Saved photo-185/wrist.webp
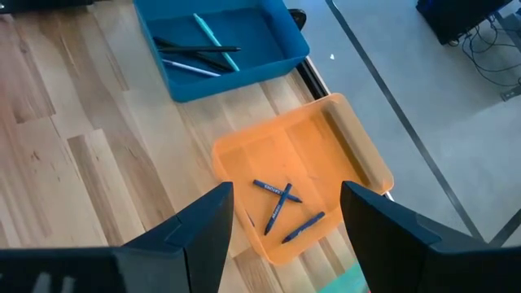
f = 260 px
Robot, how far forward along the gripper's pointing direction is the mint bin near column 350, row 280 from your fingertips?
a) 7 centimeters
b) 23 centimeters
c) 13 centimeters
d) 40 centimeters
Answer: b
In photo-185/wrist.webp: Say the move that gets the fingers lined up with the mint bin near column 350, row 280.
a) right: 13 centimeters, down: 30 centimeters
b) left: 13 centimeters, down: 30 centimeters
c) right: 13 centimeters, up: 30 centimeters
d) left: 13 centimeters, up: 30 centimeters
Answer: a
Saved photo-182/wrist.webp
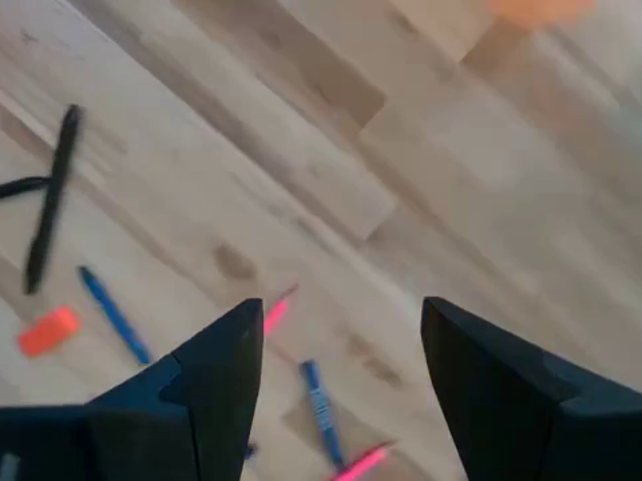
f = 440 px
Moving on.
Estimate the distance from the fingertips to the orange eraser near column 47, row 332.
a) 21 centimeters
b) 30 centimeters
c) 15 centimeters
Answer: b
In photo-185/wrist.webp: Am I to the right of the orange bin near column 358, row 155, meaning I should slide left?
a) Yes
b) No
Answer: b
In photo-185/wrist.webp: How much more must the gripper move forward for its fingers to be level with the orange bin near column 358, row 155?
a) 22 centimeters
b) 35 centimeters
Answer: b
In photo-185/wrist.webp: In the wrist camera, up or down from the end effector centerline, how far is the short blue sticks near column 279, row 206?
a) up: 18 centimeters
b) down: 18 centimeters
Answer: b
